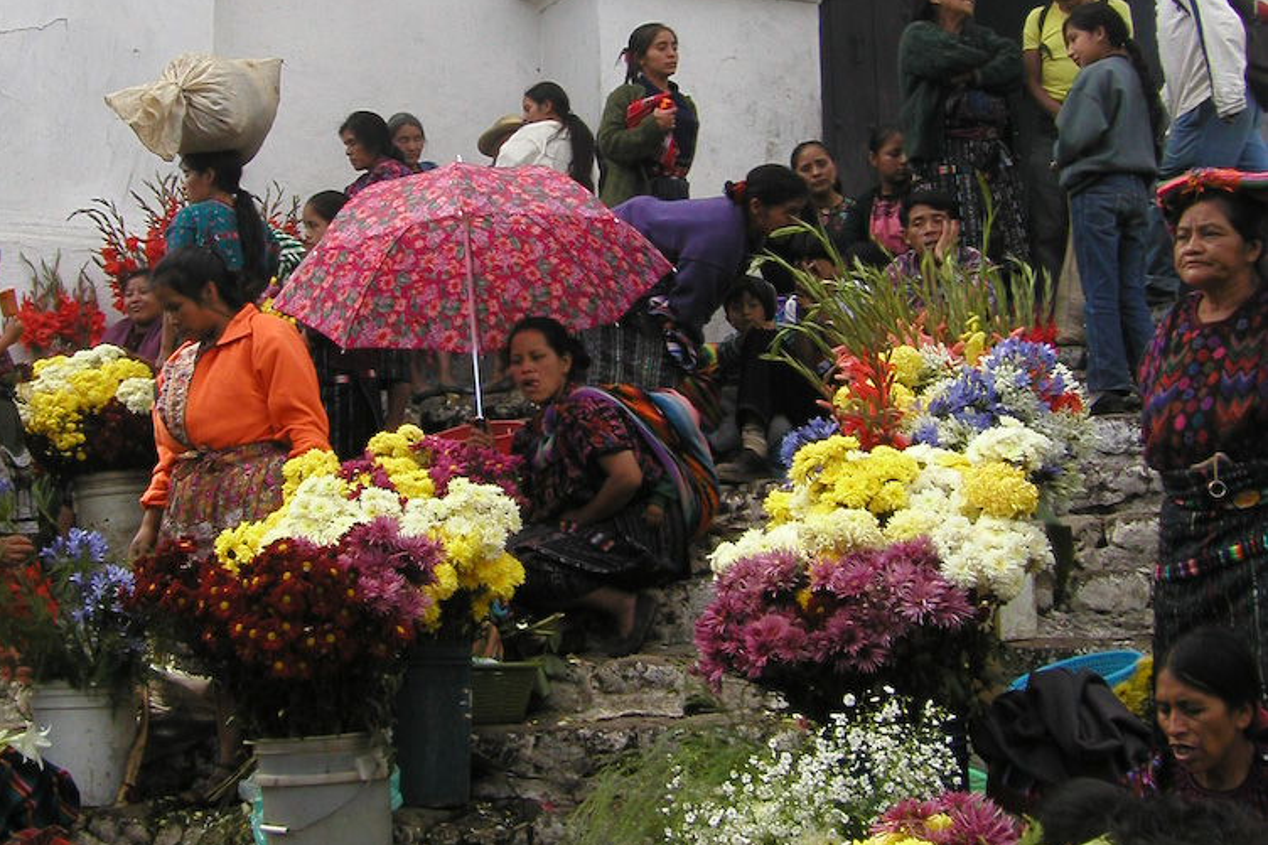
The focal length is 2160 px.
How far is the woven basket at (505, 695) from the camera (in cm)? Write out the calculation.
Endpoints: (505, 661), (505, 723)
Physical size ≈ 18.0 cm
Apparent size = 723 - 661 = 62 px
Distance = focal length * physical size / apparent size = 2160 * 18.0 / 62 = 627.1 cm
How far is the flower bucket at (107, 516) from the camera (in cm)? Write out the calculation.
Endpoints: (120, 470), (120, 564)
Physical size ≈ 33.8 cm
Apparent size = 564 - 470 = 94 px
Distance = focal length * physical size / apparent size = 2160 * 33.8 / 94 = 776.7 cm
